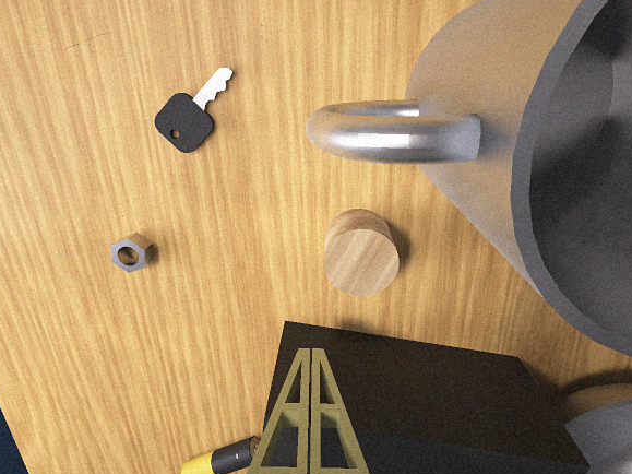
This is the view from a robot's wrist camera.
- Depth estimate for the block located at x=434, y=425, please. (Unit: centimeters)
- Approx. 15.1 cm
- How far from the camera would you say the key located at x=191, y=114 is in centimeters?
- Approx. 15.4 cm
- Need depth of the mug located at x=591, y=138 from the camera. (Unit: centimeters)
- Approx. 14.9 cm
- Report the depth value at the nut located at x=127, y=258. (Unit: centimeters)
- Approx. 18.3 cm
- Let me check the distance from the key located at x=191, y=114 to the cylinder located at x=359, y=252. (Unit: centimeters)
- Approx. 9.2 cm
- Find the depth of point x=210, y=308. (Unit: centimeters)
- Approx. 19.7 cm
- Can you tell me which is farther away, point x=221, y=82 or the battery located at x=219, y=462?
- The battery located at x=219, y=462
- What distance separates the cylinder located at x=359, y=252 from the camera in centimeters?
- Approx. 15.2 cm
